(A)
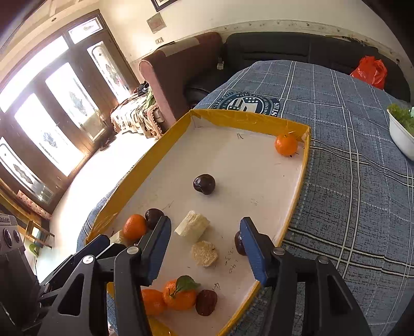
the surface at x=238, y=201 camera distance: 20.0 cm
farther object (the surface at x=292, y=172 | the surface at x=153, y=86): the surface at x=153, y=86
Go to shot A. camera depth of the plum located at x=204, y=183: 20.8 cm
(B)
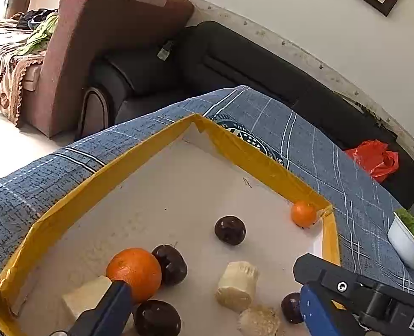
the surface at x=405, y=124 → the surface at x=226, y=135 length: 179.5 cm
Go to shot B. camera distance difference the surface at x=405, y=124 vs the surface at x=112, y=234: 127.5 cm
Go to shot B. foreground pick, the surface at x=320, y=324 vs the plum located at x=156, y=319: the surface at x=320, y=324
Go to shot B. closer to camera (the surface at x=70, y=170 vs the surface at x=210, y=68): the surface at x=70, y=170
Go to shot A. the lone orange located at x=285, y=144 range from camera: 20.2 cm
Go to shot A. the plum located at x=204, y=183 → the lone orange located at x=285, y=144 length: 12.9 cm
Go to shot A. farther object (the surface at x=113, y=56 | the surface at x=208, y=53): the surface at x=113, y=56
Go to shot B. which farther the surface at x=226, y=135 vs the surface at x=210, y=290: the surface at x=226, y=135
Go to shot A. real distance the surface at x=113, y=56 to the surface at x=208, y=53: 221.4 cm
